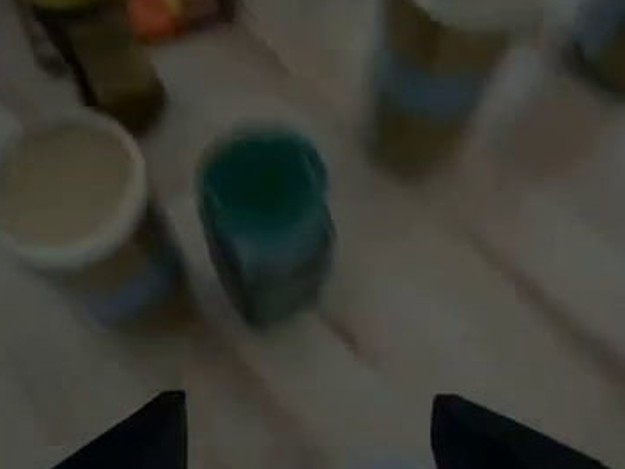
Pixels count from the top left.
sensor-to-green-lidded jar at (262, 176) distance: 19.3 centimetres
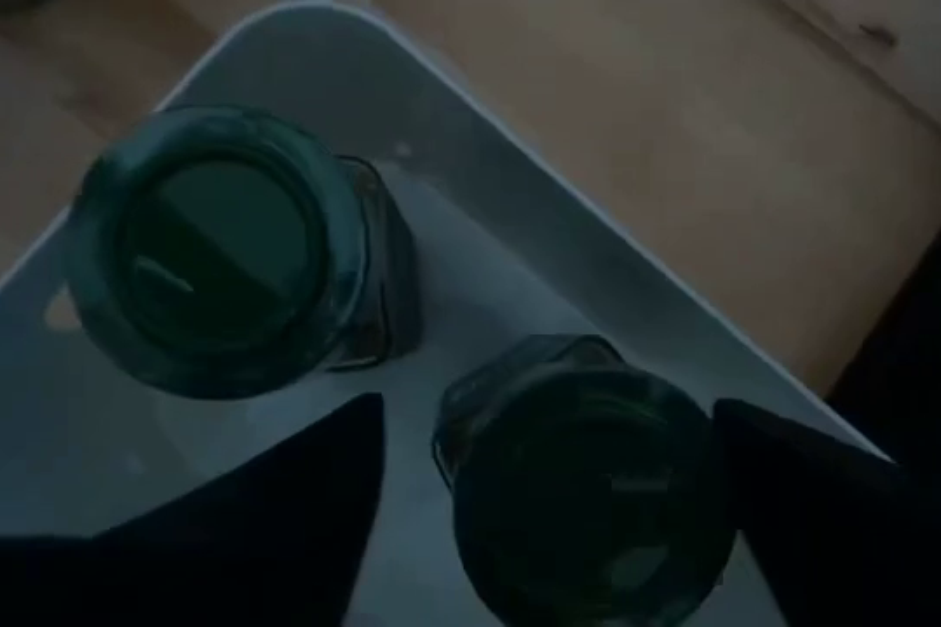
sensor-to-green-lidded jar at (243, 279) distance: 8.3 centimetres
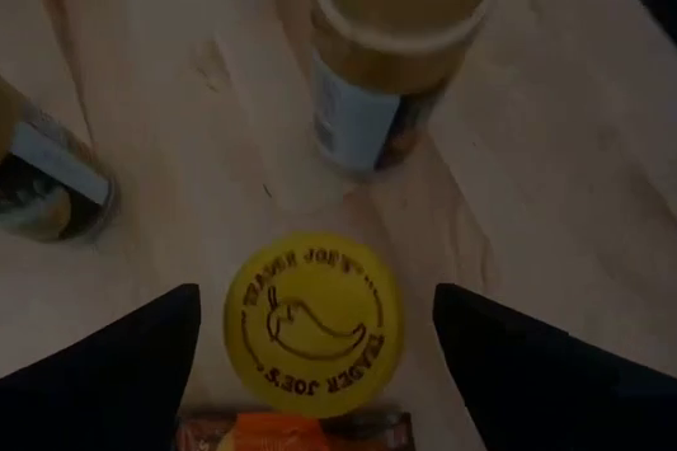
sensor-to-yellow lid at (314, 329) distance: 10.9 centimetres
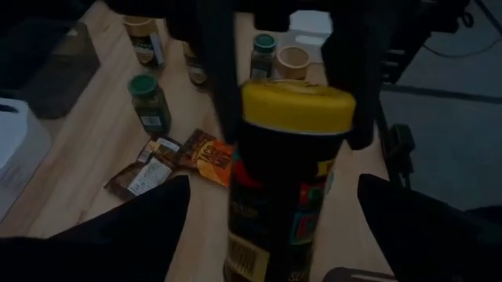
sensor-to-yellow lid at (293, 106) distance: 8.9 centimetres
